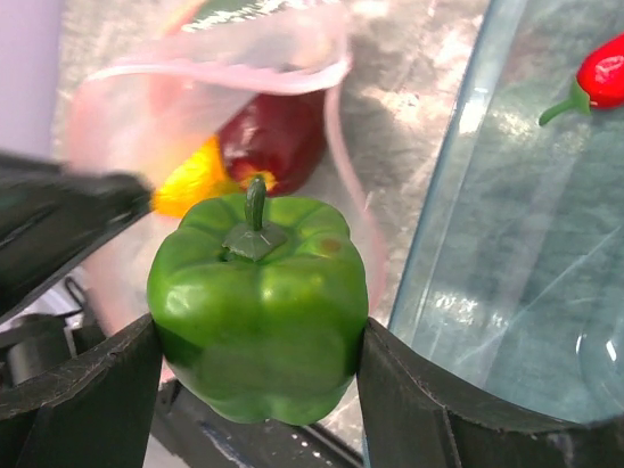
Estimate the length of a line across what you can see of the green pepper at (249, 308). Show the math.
Physical size ≈ 6.4 cm
Edge pixels: (149, 304), (368, 313)
Size in the image = √((368 - 149)² + (313 - 304)²) = 219 px
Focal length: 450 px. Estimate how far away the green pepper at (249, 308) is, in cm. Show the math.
Depth = focal length · physical size / size in the image = 450 · 6.4 / 219 = 13.2 cm
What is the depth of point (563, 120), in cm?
24.1
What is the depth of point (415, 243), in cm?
29.6
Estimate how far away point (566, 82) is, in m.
0.240
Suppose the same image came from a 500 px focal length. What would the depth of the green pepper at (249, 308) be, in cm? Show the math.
Depth = focal length · physical size / size in the image = 500 · 6.4 / 219 = 14.6 cm
